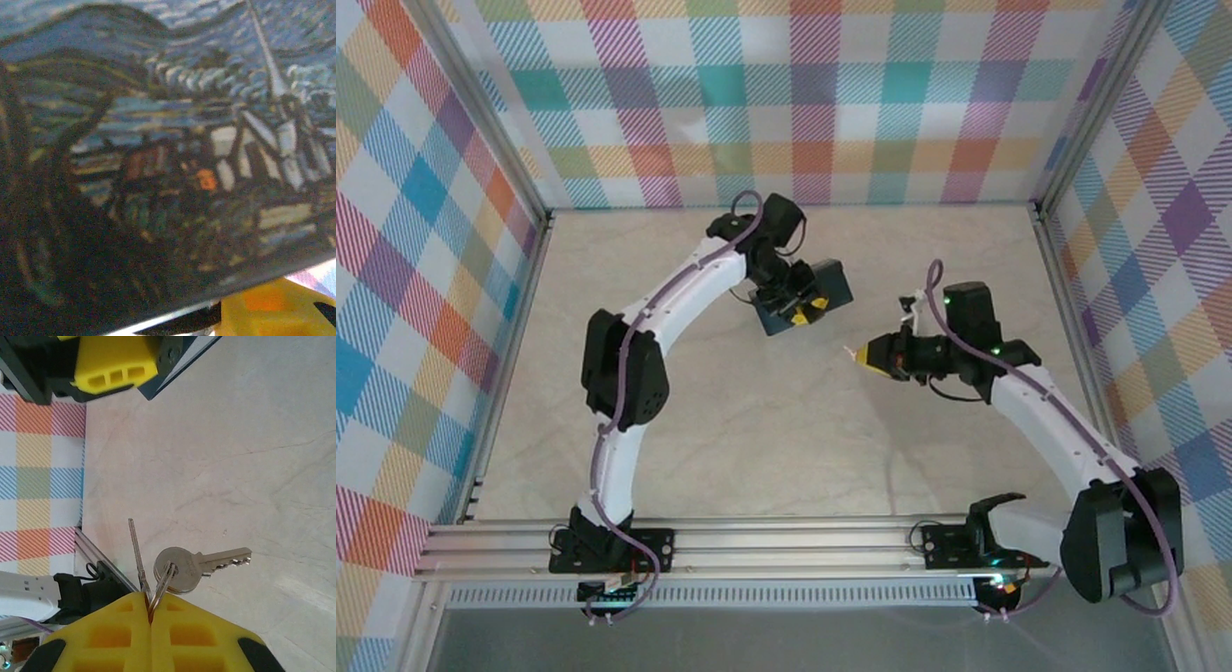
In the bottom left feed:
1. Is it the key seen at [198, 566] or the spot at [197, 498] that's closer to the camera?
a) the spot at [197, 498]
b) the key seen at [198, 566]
b) the key seen at [198, 566]
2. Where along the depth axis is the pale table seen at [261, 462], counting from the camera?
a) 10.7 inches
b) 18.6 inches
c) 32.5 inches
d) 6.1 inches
a) 10.7 inches
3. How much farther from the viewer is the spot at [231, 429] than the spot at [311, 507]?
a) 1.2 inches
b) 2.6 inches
b) 2.6 inches
